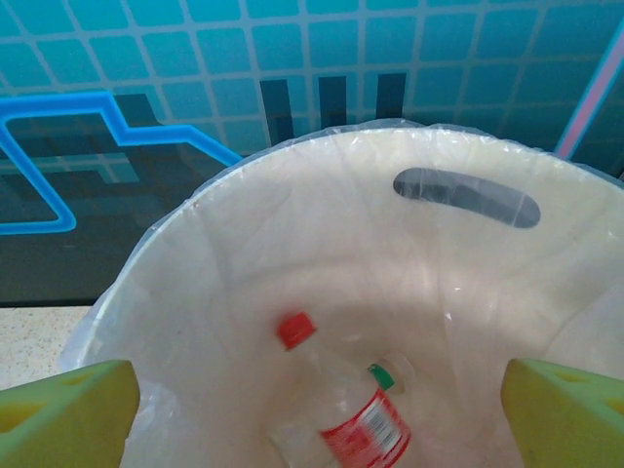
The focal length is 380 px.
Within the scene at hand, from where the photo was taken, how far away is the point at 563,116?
29.2cm

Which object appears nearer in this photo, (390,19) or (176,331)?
(176,331)

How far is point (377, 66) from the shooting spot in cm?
26.7

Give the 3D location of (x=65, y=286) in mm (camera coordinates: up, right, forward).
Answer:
(-63, -321, 490)

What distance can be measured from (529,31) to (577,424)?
26.2 centimetres

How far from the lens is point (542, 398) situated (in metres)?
0.079

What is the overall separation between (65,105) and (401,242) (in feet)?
0.909

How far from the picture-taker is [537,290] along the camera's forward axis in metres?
0.232

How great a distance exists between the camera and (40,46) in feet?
0.851

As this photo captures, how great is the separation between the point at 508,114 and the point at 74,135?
0.350 meters

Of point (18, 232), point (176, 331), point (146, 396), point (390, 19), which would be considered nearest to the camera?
point (146, 396)

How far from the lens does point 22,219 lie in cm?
39.3

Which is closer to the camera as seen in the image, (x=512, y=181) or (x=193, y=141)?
(x=512, y=181)

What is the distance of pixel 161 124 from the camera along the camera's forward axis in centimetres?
30.5

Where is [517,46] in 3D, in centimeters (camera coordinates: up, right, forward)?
(12.8, 13.7, 25.3)

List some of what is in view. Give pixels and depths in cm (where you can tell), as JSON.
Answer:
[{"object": "red-capped bottle", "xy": [341, 409]}, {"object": "bin", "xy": [468, 283], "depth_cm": 26.9}]

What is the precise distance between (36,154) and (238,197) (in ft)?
0.780

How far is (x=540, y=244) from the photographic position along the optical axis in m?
0.222
